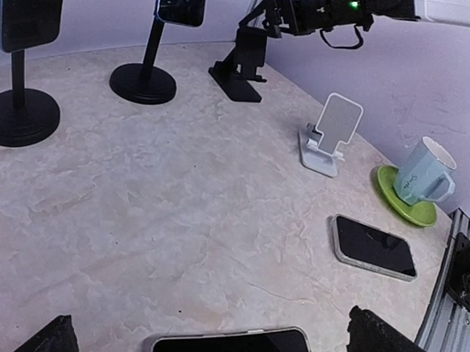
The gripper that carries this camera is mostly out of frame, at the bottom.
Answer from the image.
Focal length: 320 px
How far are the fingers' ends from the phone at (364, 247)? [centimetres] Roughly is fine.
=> ~36 cm
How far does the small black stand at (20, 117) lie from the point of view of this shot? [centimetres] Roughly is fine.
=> ~35 cm
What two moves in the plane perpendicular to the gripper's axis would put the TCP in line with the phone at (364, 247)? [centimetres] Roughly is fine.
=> right by 21 cm / down by 17 cm
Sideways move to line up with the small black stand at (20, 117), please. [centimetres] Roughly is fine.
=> left by 24 cm
